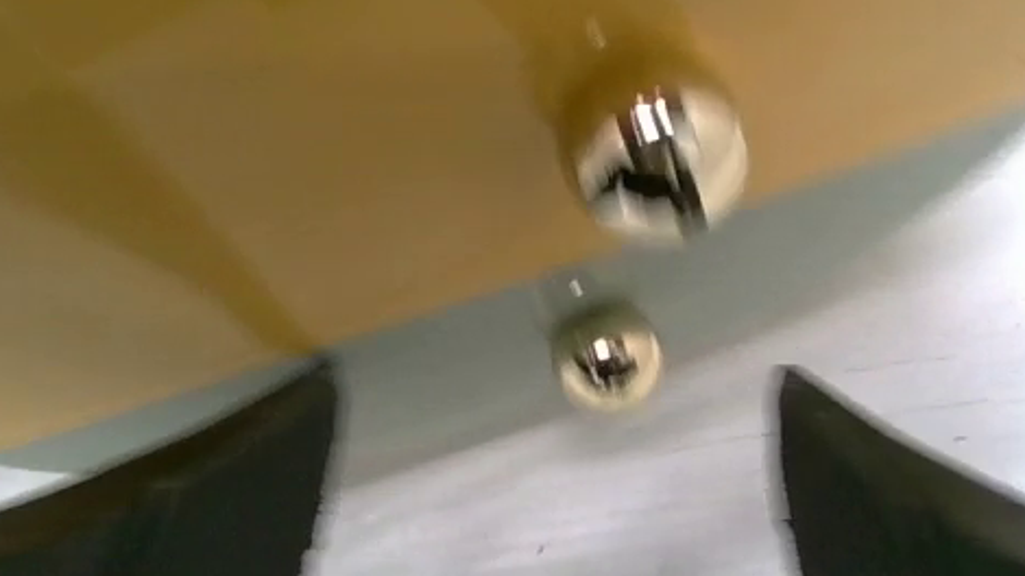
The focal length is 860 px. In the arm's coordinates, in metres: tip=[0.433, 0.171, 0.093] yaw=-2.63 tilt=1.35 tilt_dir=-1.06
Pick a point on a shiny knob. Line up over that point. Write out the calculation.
Shiny knob: pixel (650, 149)
Going straight down, the gripper lands at: (564, 491)
Gap right in the image ~ 0.013 m
Gap up in the image ~ 0.007 m
Image right, in the arm's axes = (cos(yaw), sin(yaw)) = (cos(-2.63), sin(-2.63)) = (-0.872, -0.490)
Image up, in the arm's axes = (-sin(yaw), cos(yaw)) = (0.490, -0.872)
Move = gap right * image right + gap up * image up = 0.013 * (-0.872, -0.490) + 0.007 * (0.490, -0.872) = (-0.008, -0.012) m
Target = tip + move = (0.433, 0.171) + (-0.008, -0.012) = (0.425, 0.159) m
Distance to move = sqrt((-0.008)**2 + (-0.012)**2) = 0.014 m
Lined up already (within 0.02 m)? 0.014 < 0.02, so yes
